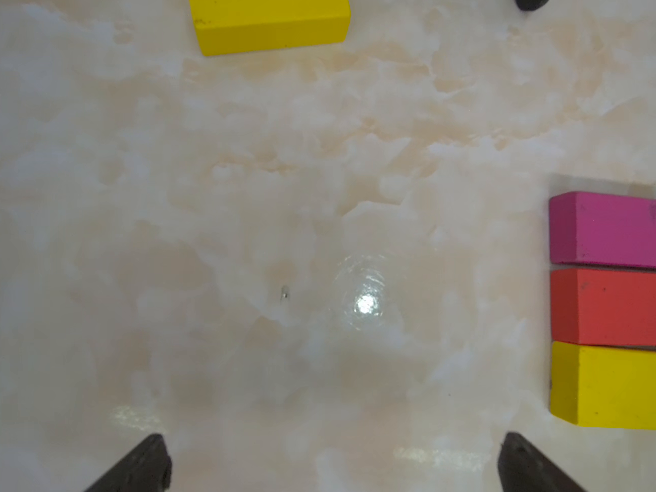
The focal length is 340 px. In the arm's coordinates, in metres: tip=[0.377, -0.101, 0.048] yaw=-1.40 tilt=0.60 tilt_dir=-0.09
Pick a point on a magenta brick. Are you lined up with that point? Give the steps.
Magenta brick: pixel (605, 229)
Going straight down, the gripper lands at: (319, 412)
Gap right in the image ~ 0.119 m
Gap up in the image ~ 0.068 m
Image right, in the arm's axes = (cos(yaw), sin(yaw)) = (cos(-1.40), sin(-1.40)) = (0.170, -0.985)
Image up, in the arm's axes = (-sin(yaw), cos(yaw)) = (0.985, 0.170)
Move = gap right * image right + gap up * image up = 0.119 * (0.170, -0.985) + 0.068 * (0.985, 0.170) = (0.087, -0.106) m
New position = tip + move = (0.377, -0.101) + (0.087, -0.106) = (0.464, -0.207) m
Length of the move = sqrt(0.087**2 + (-0.106)**2) = 0.137 m
Lined up (within 0.02 m)? 0.137 >= 0.02, so no
